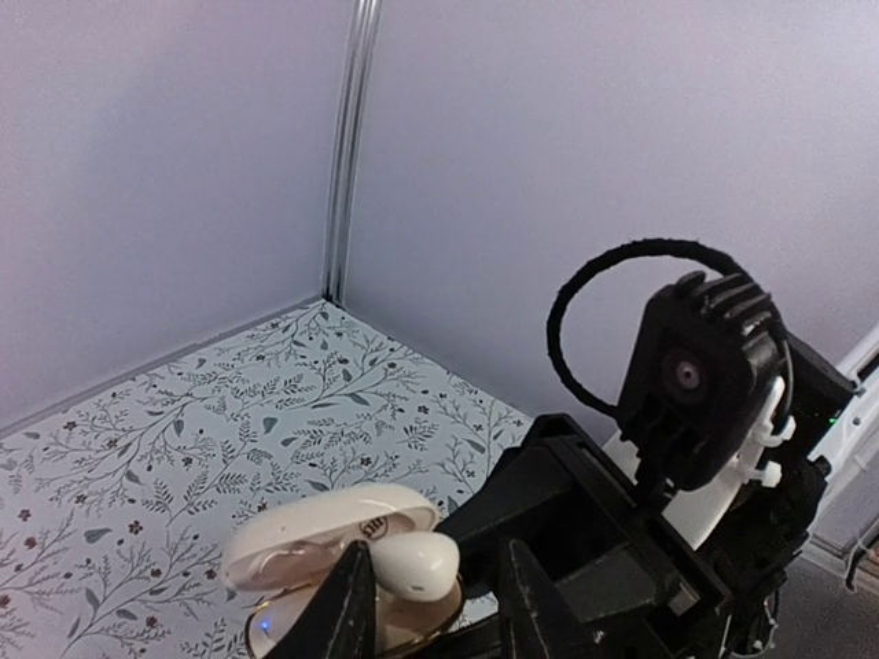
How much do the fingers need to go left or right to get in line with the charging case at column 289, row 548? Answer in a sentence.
The off-center distance of the charging case at column 289, row 548 from the gripper centerline is 3.2 cm to the left.

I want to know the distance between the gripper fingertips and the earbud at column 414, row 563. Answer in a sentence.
From the end effector fingertips to the earbud at column 414, row 563 it is 0.8 cm.

